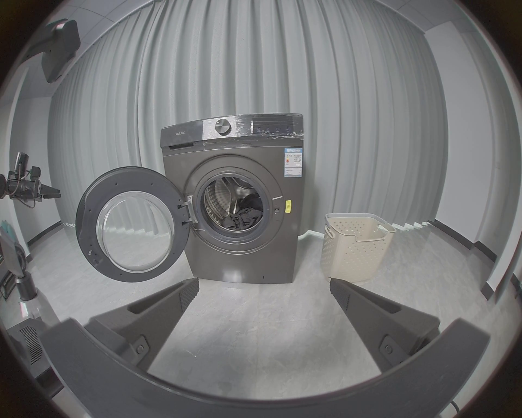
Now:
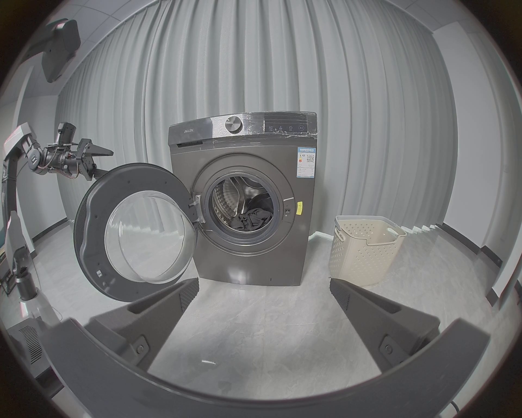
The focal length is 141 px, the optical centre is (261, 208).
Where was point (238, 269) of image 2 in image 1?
[232, 268]
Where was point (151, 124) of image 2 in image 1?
[143, 127]
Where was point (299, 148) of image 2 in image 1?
[286, 149]
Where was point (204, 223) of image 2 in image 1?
[197, 223]
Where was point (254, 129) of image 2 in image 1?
[242, 131]
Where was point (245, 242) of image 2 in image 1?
[237, 240]
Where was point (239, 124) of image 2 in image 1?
[228, 126]
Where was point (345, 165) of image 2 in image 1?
[335, 164]
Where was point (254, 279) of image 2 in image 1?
[248, 278]
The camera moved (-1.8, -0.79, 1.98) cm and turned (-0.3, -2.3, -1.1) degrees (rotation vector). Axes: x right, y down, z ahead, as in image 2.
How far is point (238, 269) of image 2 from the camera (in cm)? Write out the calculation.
In image 1: (232, 268)
Lens distortion: small
With the camera's turn undone = (232, 268) rotated by (0.3, 2.3, 1.1) degrees = (237, 266)
Parallax in y = 266 - 269 = -3 px, too small to triangulate
Estimated depth ≈ 69.7 cm
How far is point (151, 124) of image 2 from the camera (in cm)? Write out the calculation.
In image 1: (143, 127)
Lens distortion: too large to triangulate
Estimated depth ≈ 89.4 cm
